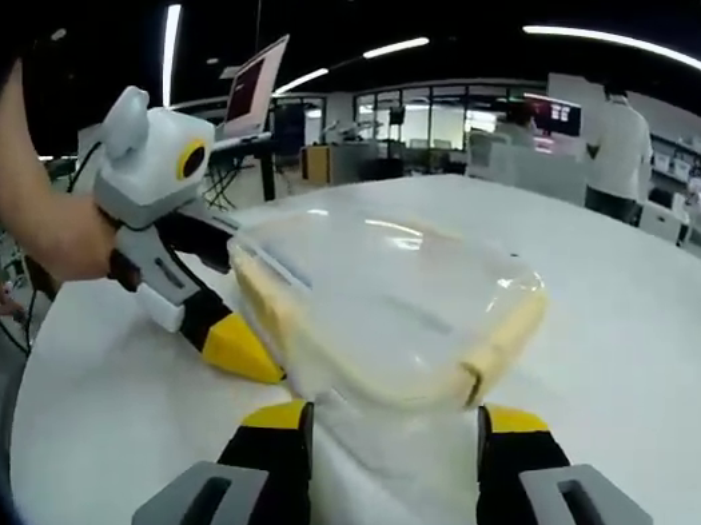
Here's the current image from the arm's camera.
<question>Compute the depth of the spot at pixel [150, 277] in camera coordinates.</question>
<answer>0.13 m</answer>
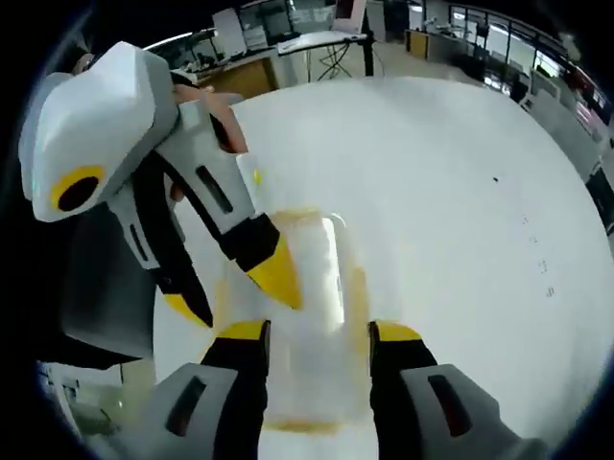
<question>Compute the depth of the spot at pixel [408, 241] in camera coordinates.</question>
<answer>0.22 m</answer>
